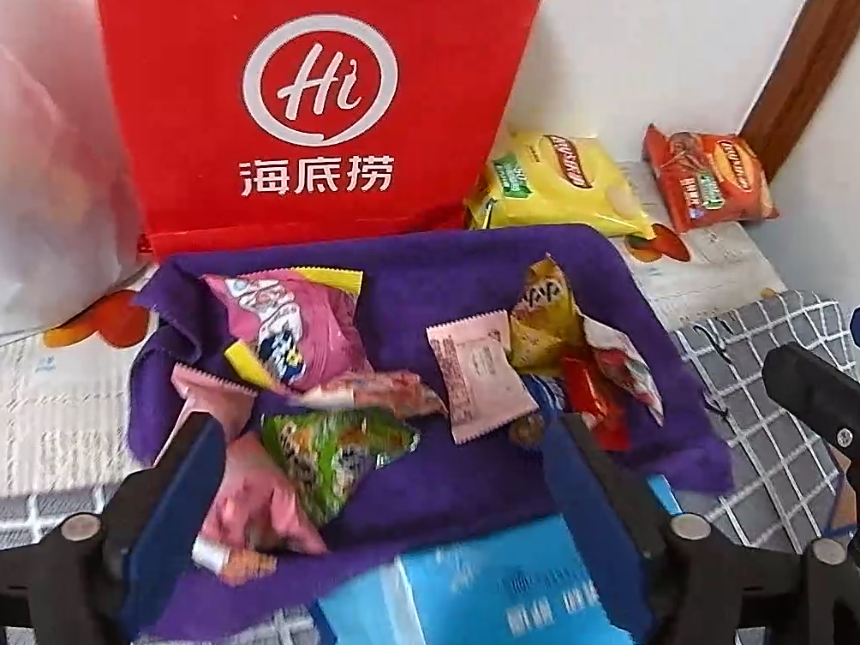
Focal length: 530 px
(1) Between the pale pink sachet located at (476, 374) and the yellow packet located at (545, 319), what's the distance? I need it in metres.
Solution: About 0.060 metres.
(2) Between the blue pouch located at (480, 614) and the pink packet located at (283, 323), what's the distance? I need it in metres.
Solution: About 0.170 metres.
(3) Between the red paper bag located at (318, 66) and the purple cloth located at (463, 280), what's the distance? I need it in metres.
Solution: About 0.190 metres.
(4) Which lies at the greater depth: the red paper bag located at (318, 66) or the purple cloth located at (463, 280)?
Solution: The purple cloth.
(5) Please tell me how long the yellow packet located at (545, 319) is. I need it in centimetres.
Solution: About 7.7 centimetres.
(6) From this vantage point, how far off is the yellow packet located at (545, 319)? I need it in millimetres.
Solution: About 331 millimetres.
